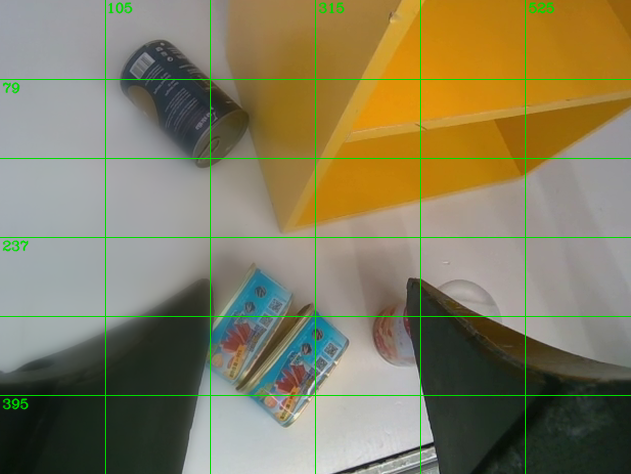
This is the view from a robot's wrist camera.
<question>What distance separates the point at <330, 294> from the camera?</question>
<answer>~42.1 cm</answer>
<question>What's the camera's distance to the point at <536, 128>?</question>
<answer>~49.3 cm</answer>
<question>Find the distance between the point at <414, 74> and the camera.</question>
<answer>~29.2 cm</answer>
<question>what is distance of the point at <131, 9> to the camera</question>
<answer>~47.6 cm</answer>
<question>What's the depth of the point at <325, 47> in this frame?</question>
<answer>~23.9 cm</answer>
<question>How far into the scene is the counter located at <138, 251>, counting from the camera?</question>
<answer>~38.6 cm</answer>
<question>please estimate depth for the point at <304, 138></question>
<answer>~30.6 cm</answer>
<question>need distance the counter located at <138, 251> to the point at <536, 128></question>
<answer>~48.4 cm</answer>
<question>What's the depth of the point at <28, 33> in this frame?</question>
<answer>~43.3 cm</answer>
